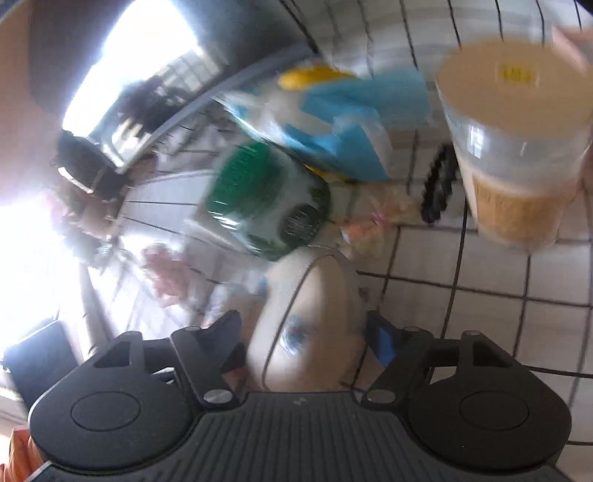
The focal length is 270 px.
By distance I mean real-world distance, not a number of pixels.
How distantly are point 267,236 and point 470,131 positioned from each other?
0.507 ft

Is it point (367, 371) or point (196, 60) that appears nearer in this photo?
point (367, 371)

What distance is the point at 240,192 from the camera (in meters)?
0.193

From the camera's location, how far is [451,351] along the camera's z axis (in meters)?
0.069

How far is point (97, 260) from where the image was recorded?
0.676 m

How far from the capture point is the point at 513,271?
132 millimetres

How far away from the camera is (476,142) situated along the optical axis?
86 millimetres

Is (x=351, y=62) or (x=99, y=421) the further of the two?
(x=351, y=62)

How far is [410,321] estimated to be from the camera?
163 millimetres

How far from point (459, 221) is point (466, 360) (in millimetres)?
132

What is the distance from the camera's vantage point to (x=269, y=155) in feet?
0.629

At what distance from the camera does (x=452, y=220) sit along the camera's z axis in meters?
0.170

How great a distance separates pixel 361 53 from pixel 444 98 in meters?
0.204

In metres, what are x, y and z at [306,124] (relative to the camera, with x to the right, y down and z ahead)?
(0.004, -0.082, 0.175)

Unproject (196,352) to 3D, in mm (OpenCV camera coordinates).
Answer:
(-30, 31, 71)

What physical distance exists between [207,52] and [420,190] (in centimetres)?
24.9

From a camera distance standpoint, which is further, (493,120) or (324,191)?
(324,191)

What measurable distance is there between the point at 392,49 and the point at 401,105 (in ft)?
0.322

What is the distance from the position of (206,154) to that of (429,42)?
1.126 feet

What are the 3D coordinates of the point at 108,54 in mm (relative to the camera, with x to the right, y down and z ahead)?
(-267, -264, 241)

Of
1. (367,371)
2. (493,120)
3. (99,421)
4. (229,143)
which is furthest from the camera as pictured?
(229,143)

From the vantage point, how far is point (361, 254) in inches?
8.03

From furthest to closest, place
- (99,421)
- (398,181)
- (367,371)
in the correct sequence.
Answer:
(398,181) → (367,371) → (99,421)
